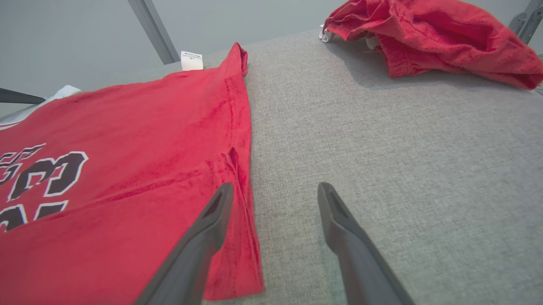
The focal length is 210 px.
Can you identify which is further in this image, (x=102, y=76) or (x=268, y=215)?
(x=102, y=76)

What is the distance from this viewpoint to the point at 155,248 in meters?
0.114

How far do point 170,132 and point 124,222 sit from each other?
3.23 inches

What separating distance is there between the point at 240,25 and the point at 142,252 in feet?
1.971

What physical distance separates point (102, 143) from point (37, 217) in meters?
0.073

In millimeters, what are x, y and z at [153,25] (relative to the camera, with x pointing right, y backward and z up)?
(-308, -539, 375)

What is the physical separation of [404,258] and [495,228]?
51 mm

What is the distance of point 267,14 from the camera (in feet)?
1.725

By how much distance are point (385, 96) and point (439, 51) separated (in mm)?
49

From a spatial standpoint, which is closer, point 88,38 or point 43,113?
point 43,113

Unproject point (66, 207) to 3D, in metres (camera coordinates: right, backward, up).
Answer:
(-0.145, -0.144, -0.028)

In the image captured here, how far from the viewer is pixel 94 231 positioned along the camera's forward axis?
125 millimetres

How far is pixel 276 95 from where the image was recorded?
199 millimetres

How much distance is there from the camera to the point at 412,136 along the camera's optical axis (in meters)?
0.146

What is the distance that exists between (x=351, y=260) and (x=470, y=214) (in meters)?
0.090

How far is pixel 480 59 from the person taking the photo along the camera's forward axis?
6.16 inches

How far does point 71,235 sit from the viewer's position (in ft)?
0.411

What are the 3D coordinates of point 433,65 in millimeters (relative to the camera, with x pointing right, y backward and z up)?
(137, -173, 88)

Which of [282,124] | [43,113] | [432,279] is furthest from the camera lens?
[43,113]

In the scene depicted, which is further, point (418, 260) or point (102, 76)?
point (102, 76)

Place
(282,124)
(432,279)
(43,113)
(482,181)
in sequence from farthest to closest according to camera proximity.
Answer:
(43,113) → (282,124) → (482,181) → (432,279)

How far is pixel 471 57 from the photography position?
0.519 ft

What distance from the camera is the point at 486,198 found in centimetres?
11.1
